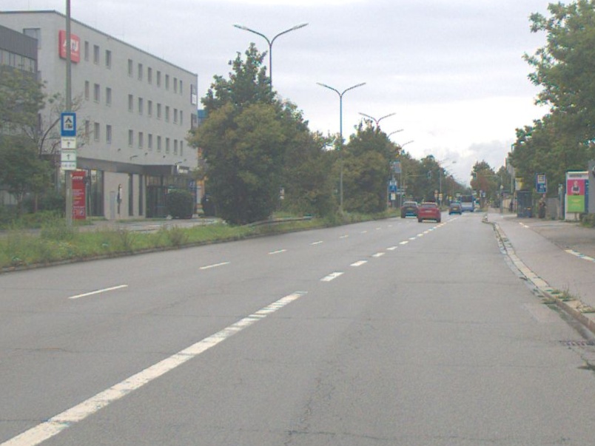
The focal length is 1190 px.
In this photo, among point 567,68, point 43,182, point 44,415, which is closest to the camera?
point 44,415

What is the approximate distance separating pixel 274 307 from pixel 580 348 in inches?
264

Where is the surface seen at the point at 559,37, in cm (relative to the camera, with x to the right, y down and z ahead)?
(996, -675, 4487)

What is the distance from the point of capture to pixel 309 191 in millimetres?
74511

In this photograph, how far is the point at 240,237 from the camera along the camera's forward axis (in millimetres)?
50129

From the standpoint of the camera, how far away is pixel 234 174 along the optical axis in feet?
174

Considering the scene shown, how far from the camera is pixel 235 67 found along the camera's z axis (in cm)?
5603

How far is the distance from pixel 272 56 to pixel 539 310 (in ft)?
149

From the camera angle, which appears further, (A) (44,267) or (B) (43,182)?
(B) (43,182)

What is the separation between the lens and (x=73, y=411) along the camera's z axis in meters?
9.77

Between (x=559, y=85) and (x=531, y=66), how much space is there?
6272 millimetres

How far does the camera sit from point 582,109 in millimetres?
44738

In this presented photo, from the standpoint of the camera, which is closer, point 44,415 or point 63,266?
point 44,415

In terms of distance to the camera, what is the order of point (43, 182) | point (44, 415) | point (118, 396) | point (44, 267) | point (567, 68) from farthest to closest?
1. point (43, 182)
2. point (567, 68)
3. point (44, 267)
4. point (118, 396)
5. point (44, 415)

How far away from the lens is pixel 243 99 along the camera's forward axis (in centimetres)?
5646

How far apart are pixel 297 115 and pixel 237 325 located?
129 ft

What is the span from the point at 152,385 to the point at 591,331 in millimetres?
7122

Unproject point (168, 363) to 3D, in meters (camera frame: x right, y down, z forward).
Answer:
(-1.36, 1.42, 12.91)

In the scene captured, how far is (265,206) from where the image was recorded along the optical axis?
56.6 metres

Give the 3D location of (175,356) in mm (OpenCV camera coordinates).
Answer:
(-1335, 1413, 13402)

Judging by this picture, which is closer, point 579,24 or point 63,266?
point 63,266

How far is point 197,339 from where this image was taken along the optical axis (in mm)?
15325

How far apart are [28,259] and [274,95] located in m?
30.4
